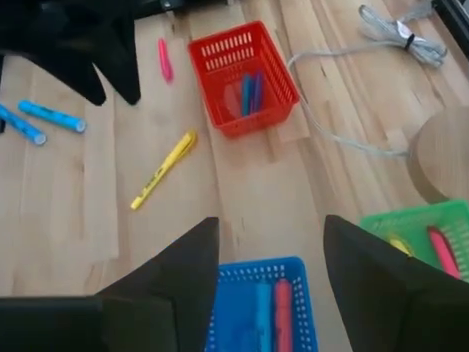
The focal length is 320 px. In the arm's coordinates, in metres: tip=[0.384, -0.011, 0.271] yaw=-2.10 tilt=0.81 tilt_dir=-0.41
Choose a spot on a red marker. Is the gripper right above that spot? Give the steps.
Red marker: pixel (282, 286)
Where the gripper would land: (284, 297)
Gap right in the picture ≈ -0.001 m
Gap up in the picture ≈ 0.011 m
Picture right, in the arm's axes = (cos(yaw), sin(yaw)) = (cos(-2.10), sin(-2.10)) = (-0.505, -0.863)
Picture up, in the arm's axes = (-sin(yaw), cos(yaw)) = (0.863, -0.505)
Move = gap right · picture right + gap up · picture up = -0.001 · (-0.505, -0.863) + 0.011 · (0.863, -0.505) = (0.010, -0.005) m
Target = tip + move = (0.384, -0.011) + (0.010, -0.005) = (0.394, -0.016) m
Length of the move = √(0.010² + (-0.005)²) = 0.011 m
Lined up (within 0.02 m)? 0.011 < 0.02, so yes
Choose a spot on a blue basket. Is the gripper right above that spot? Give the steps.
Blue basket: pixel (231, 337)
Where the gripper would land: (284, 297)
Gap right in the picture ≈ -0.058 m
Gap up in the picture ≈ -0.039 m
Picture right, in the arm's axes = (cos(yaw), sin(yaw)) = (cos(-2.10), sin(-2.10)) = (-0.505, -0.863)
Picture up, in the arm's axes = (-sin(yaw), cos(yaw)) = (0.863, -0.505)
Move = gap right · picture right + gap up · picture up = -0.058 · (-0.505, -0.863) + (-0.039) · (0.863, -0.505) = (-0.004, 0.070) m
Target = tip + move = (0.384, -0.011) + (-0.004, 0.070) = (0.380, 0.059) m
Length of the move = √((-0.004)² + 0.070²) = 0.070 m
Lined up (within 0.02 m)? 0.070 ≥ 0.02, so no
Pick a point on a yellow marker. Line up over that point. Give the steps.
Yellow marker: pixel (184, 145)
Where the gripper would land: (284, 297)
Gap right in the picture ≈ -0.127 m
Gap up in the picture ≈ 0.199 m
Picture right, in the arm's axes = (cos(yaw), sin(yaw)) = (cos(-2.10), sin(-2.10)) = (-0.505, -0.863)
Picture up, in the arm's axes = (-sin(yaw), cos(yaw)) = (0.863, -0.505)
Move = gap right · picture right + gap up · picture up = -0.127 · (-0.505, -0.863) + 0.199 · (0.863, -0.505) = (0.236, 0.009) m
Target = tip + move = (0.384, -0.011) + (0.236, 0.009) = (0.620, -0.002) m
Length of the move = √(0.236² + 0.009²) = 0.236 m
Lined up to begin with (within 0.02 m)? 0.236 ≥ 0.02, so no
